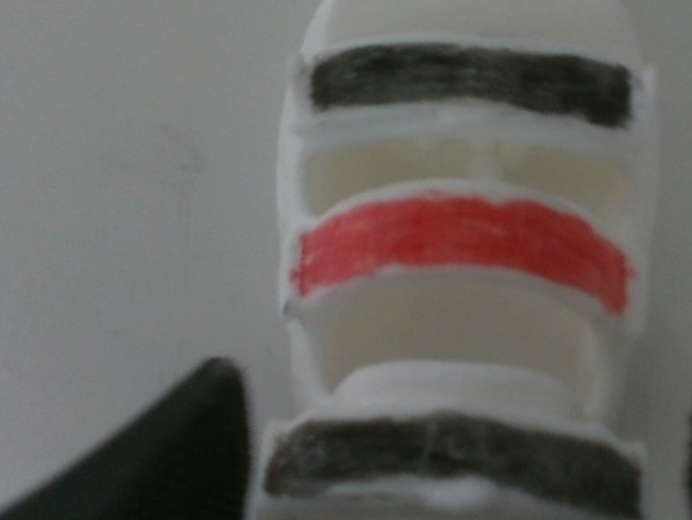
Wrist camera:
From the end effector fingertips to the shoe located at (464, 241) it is 3.7 centimetres.
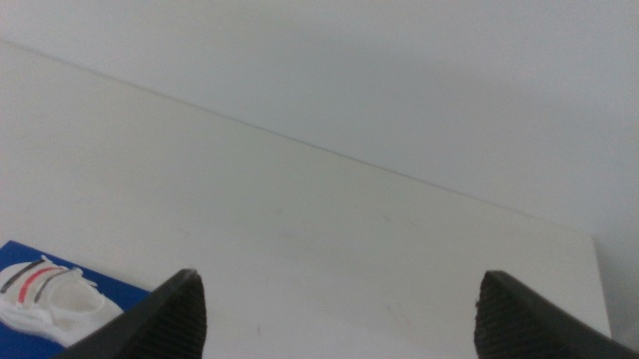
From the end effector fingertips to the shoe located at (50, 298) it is 33.0 centimetres.
